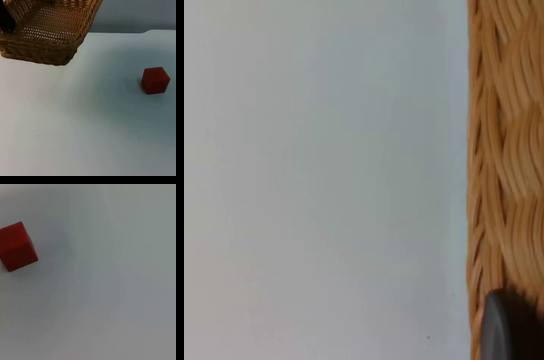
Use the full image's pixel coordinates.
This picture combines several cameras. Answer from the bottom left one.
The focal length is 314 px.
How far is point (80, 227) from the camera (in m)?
0.56
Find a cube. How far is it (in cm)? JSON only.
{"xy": [15, 246], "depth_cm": 48.0}
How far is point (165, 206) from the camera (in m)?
0.58
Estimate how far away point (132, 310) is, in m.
0.45
